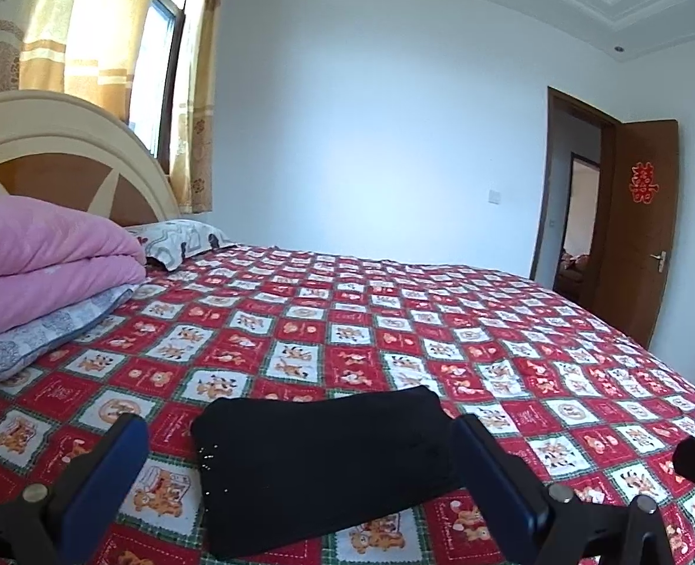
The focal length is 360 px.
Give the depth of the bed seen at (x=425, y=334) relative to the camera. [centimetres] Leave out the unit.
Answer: 77.0
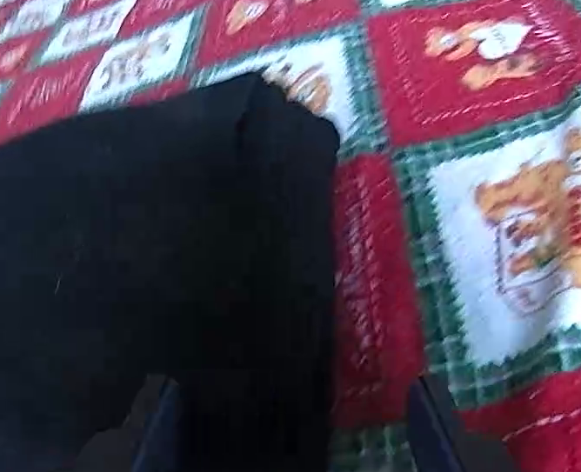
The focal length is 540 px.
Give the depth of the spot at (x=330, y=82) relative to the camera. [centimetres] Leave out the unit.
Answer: 22.7
